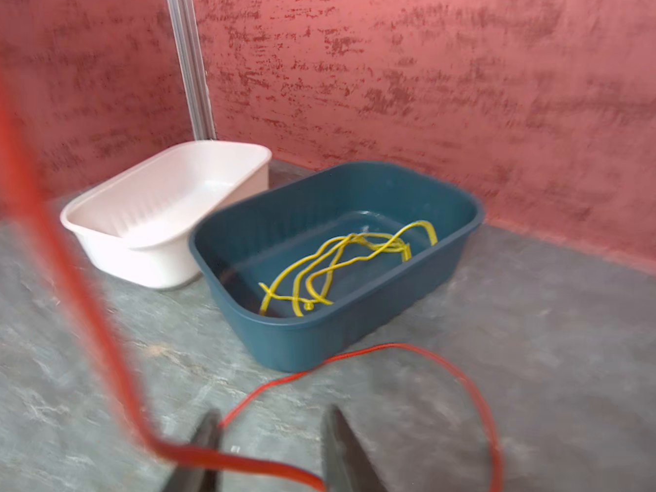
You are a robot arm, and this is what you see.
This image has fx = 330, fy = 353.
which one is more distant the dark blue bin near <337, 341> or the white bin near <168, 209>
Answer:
white bin
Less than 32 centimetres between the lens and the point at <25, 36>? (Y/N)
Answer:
N
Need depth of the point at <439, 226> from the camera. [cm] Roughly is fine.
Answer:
35
